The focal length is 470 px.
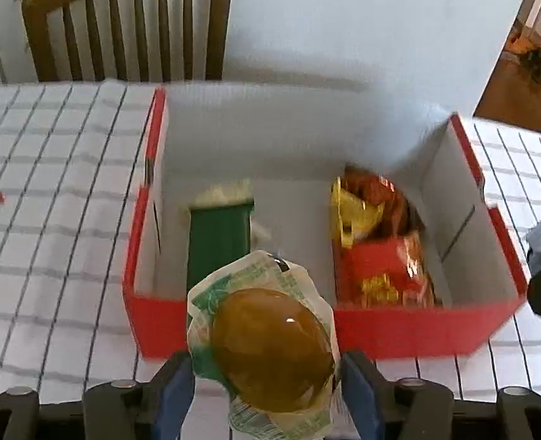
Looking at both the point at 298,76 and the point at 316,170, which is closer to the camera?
the point at 316,170

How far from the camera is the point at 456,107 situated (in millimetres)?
1426

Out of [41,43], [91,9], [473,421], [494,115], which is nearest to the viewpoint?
[473,421]

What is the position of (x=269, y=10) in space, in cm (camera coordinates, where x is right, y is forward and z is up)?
(-0.1, 115.4, 54.4)

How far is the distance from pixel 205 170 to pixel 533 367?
1.232 feet

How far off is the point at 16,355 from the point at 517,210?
0.55 m

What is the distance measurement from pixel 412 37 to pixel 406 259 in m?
1.06

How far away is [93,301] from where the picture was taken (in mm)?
380

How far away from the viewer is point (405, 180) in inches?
19.78

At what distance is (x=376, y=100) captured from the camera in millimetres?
427

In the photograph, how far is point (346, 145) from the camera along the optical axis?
46.4 centimetres

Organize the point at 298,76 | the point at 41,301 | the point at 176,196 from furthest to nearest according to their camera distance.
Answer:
the point at 298,76 → the point at 176,196 → the point at 41,301

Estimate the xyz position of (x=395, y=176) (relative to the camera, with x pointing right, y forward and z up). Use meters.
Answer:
(0.132, 0.496, 0.047)

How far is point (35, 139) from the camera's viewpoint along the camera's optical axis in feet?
1.63

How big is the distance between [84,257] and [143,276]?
0.382 ft

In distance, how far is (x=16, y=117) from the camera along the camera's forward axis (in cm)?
51.9

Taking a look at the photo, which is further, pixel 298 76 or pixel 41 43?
pixel 298 76

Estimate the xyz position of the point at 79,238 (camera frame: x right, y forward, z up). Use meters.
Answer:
(-0.177, 0.419, -0.015)

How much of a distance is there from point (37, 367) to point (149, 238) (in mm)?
142

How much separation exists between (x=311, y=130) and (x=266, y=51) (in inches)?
34.88

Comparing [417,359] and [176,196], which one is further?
[176,196]

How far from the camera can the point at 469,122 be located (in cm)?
61.0

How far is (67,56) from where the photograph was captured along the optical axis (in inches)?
35.66
